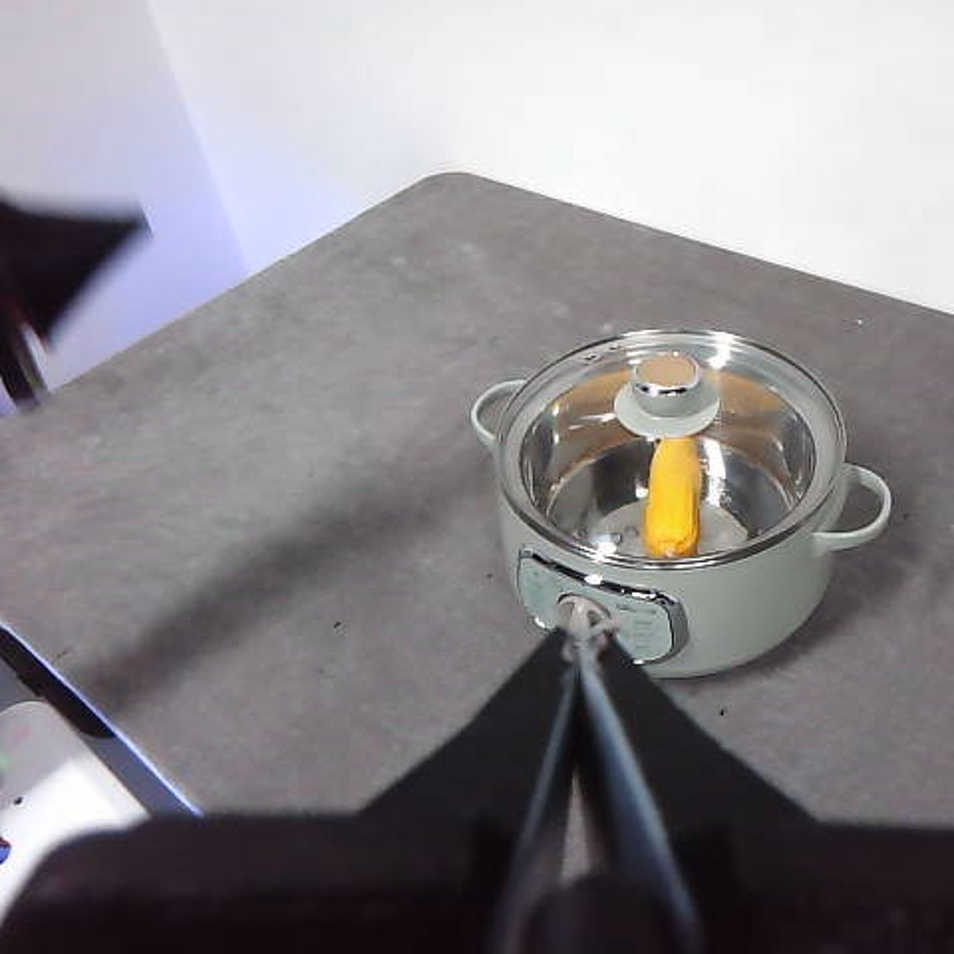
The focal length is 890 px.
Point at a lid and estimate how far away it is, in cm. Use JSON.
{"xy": [670, 426], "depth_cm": 57.5}
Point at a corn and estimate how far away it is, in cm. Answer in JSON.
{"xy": [672, 499], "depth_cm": 62.6}
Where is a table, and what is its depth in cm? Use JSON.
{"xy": [277, 499], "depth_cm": 78.5}
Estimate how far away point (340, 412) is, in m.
0.86
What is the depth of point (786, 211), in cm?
95.9
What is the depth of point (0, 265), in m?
0.43
